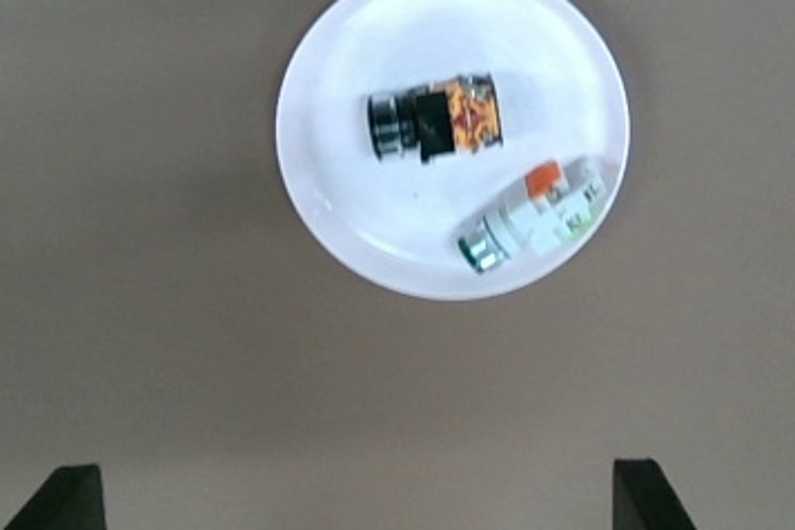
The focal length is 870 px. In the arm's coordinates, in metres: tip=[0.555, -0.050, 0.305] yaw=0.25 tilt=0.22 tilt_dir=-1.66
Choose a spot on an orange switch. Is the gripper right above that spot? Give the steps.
Orange switch: at (439, 119)
Going straight down, the gripper lands at: (428, 101)
Gap right in the image ≈ 0.005 m
Gap up in the image ≈ -0.008 m
Image right, in the arm's axes = (cos(yaw), sin(yaw)) = (cos(0.25), sin(0.25)) = (0.969, 0.247)
Image up, in the arm's axes = (-sin(yaw), cos(yaw)) = (-0.247, 0.969)
Move = gap right × image right + gap up × image up = 0.005 × (0.969, 0.247) + (-0.008) × (-0.247, 0.969) = (0.007, -0.007) m
Target = tip + move = (0.555, -0.050) + (0.007, -0.007) = (0.562, -0.057) m
Distance to move = √(0.007² + (-0.007)²) = 0.010 m
Lined up (within 0.02 m)? 0.010 < 0.02, so yes
